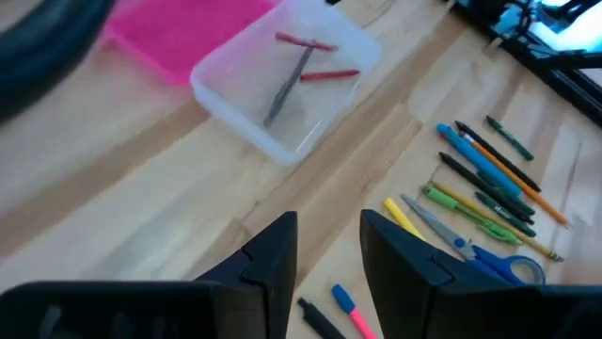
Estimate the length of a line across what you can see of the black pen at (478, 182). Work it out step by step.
Real size: about 14.5 cm
Endpoints: (439, 152), (533, 223)
Apparent size = sqrt((533 - 439)^2 + (223 - 152)^2) = 118 px
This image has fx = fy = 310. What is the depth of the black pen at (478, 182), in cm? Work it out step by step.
Distance = focal length * real size / apparent size = 310 * 14.5 / 118 = 38.1 cm
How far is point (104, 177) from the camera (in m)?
0.257
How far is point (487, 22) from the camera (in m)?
0.534
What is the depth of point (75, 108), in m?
0.273
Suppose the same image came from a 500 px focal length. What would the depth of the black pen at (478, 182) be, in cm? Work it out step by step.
Distance = focal length * real size / apparent size = 500 * 14.5 / 118 = 61.4 cm
